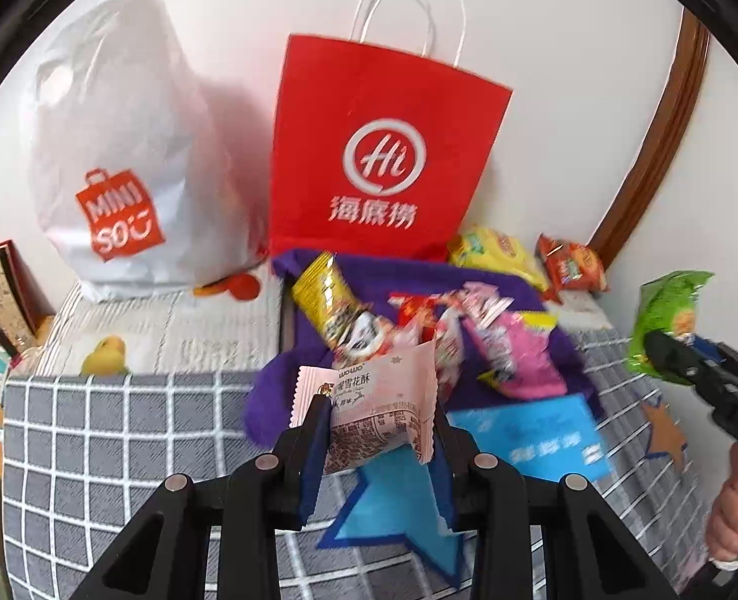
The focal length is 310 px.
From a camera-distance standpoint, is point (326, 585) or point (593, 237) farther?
point (593, 237)

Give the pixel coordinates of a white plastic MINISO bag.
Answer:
(124, 177)

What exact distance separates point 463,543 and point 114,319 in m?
0.400

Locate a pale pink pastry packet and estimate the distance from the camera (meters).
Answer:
[375,408], 0.108 meters

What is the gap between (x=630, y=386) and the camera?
13.31 inches

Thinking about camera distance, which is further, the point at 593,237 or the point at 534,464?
the point at 593,237

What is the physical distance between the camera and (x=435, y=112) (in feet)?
0.866

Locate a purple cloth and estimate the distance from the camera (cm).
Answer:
(514, 284), 40.8 cm

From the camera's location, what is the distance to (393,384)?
11.4 cm

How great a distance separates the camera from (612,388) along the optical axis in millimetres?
327

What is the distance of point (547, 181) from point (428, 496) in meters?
0.531

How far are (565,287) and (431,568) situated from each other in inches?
20.67

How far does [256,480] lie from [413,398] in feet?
0.211

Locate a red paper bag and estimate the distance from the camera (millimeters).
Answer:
(380, 146), 285 millimeters

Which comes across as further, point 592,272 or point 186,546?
point 592,272

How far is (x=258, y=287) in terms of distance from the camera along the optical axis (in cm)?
34.1

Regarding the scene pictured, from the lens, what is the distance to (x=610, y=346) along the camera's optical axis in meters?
0.398

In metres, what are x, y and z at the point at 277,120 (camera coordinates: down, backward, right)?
(-0.168, -0.244, -0.085)

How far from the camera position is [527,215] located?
514mm

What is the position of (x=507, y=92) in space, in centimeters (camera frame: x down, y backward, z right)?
(-22.0, -24.6, 14.2)

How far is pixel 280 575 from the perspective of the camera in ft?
0.446
